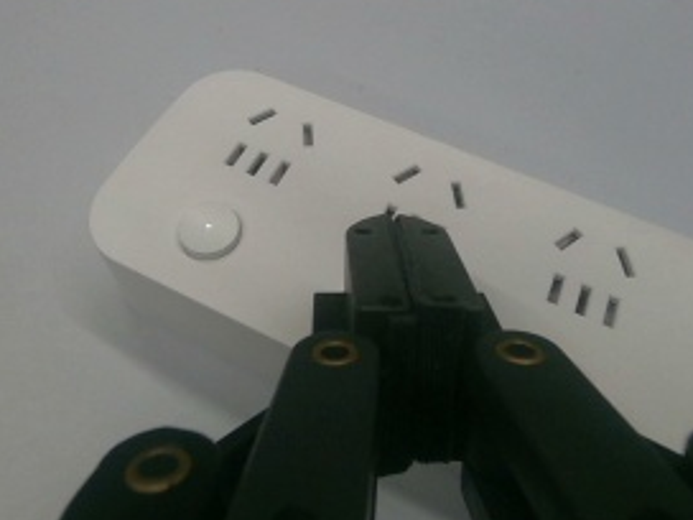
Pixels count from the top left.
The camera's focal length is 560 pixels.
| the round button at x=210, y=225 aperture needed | 1.4 centimeters |
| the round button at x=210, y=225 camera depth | 13.1 centimeters |
